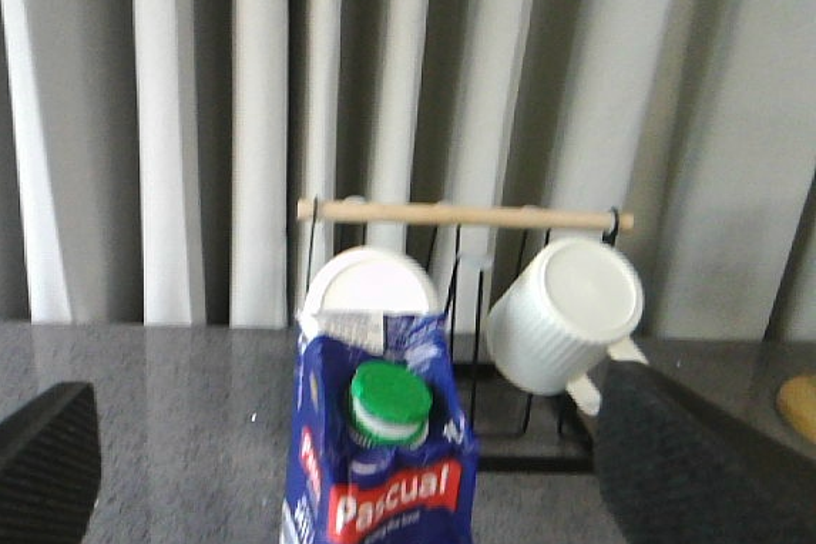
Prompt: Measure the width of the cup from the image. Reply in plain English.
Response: The physical width of the cup comes out to 7.3 cm.

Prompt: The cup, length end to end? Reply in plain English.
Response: The maximum extent of the cup is roughly 11.9 cm.

